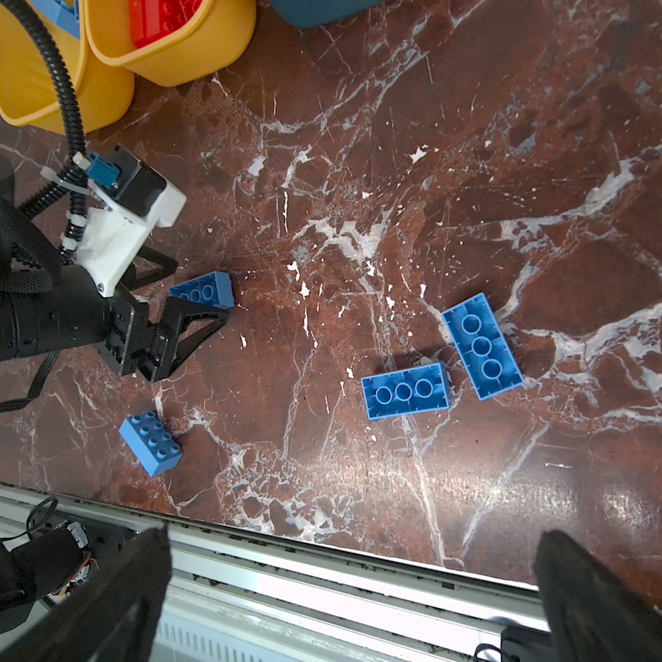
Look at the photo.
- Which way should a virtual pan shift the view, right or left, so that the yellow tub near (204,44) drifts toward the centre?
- Left.
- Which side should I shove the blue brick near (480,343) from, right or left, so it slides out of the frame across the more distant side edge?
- Right.
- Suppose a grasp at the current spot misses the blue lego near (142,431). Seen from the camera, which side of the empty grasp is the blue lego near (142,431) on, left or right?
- Left.
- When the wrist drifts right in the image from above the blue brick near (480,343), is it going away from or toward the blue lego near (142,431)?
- Away from.
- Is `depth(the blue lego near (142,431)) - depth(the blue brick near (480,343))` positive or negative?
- Positive.
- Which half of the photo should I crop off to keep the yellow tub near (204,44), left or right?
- Right.
